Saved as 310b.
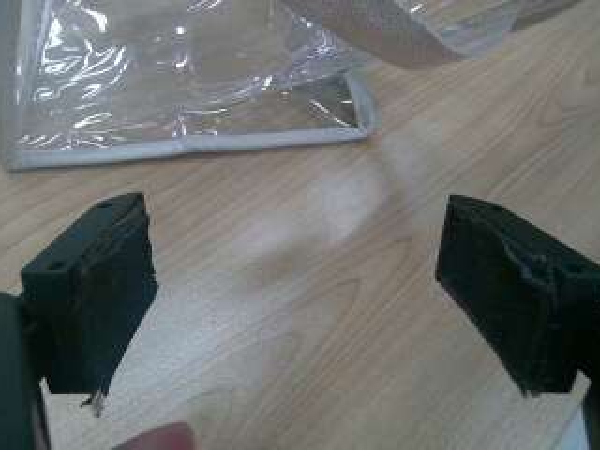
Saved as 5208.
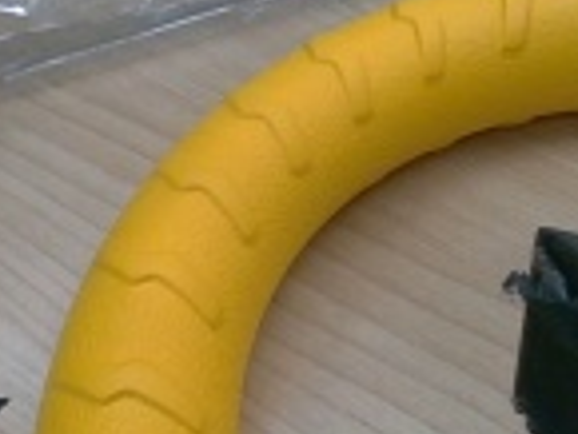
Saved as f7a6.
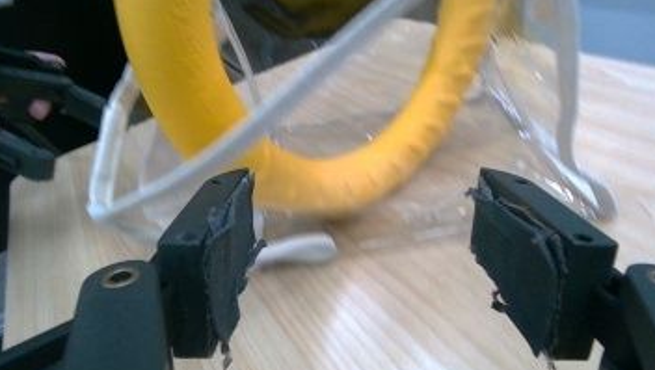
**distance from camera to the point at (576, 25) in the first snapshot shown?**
The camera is 35.6 centimetres from the point at (576, 25) in the first snapshot shown.

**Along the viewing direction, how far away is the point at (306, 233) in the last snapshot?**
Maybe 30.2 centimetres.

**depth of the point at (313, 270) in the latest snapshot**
Looks like 27.6 centimetres.

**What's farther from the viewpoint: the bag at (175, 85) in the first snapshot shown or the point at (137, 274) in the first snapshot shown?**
Looks like the bag at (175, 85) in the first snapshot shown.

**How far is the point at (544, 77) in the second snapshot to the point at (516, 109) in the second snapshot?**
My estimate is 1.1 centimetres.

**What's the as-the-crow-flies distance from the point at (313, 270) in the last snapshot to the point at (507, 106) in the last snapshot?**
Straight line: 23.7 centimetres.

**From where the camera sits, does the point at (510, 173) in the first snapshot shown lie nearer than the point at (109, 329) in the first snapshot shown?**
No

